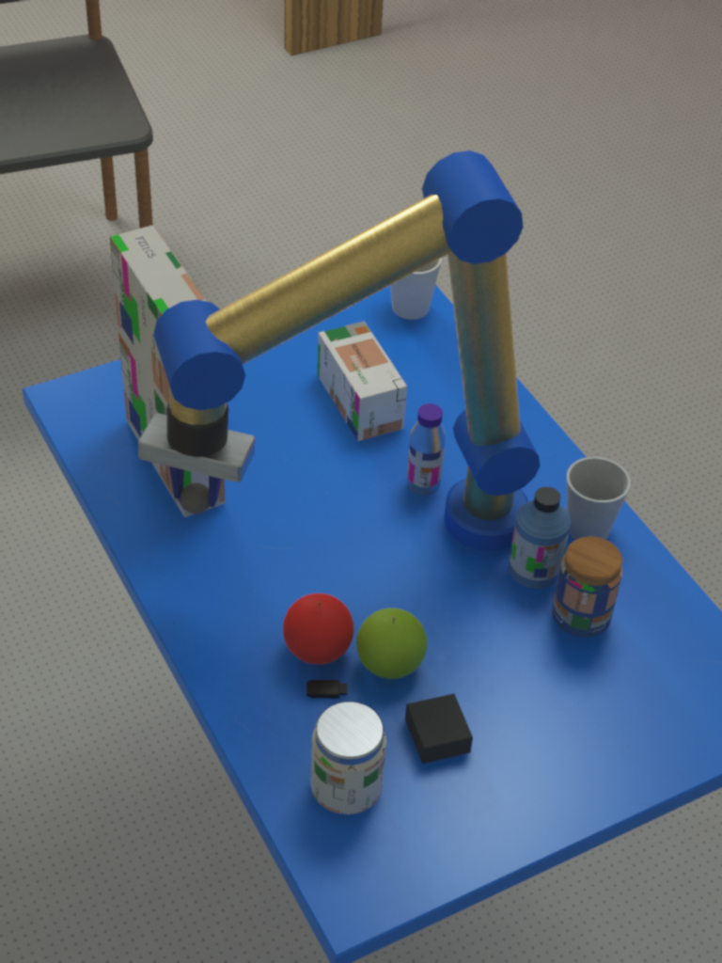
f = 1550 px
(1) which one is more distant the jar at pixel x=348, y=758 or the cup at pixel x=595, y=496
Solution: the cup
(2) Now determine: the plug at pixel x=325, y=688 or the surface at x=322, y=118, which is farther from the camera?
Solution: the surface at x=322, y=118
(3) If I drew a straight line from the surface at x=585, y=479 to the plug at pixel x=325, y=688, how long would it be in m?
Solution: about 0.43 meters
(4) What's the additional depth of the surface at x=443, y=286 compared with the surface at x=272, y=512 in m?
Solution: about 1.52 meters
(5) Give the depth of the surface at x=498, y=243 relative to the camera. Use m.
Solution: about 1.56 meters
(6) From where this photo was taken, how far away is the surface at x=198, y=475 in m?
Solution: about 1.87 meters
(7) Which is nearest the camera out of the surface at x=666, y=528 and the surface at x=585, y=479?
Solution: the surface at x=585, y=479
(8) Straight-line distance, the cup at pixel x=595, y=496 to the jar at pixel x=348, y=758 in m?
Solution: about 0.55 meters
